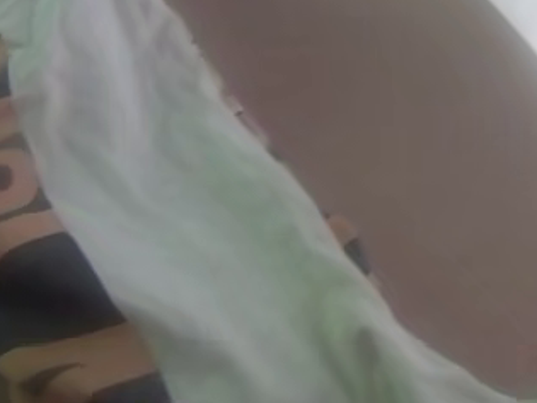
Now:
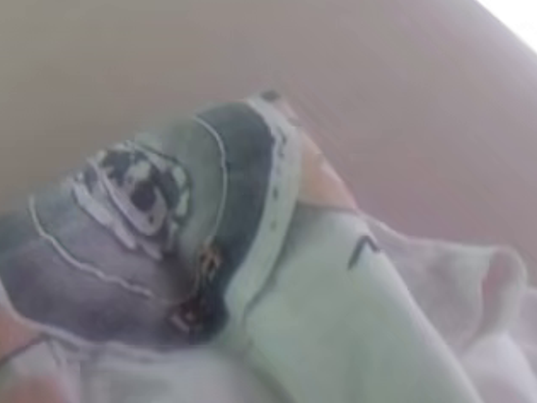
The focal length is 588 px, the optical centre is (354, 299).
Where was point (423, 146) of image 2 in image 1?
[502, 271]
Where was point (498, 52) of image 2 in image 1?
out of view
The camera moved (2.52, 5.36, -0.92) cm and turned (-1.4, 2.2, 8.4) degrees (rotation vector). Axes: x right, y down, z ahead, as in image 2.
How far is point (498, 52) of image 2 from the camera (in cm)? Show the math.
Match in image 1: out of view, so can't triangulate
Depth by eye ≈ 38.0 cm
